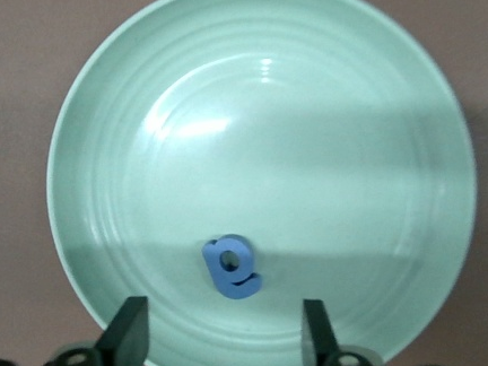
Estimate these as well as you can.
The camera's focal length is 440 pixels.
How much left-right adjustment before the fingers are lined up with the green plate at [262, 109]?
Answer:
right: 0.015 m
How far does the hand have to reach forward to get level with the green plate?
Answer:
approximately 0.063 m
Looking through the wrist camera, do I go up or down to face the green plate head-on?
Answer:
up
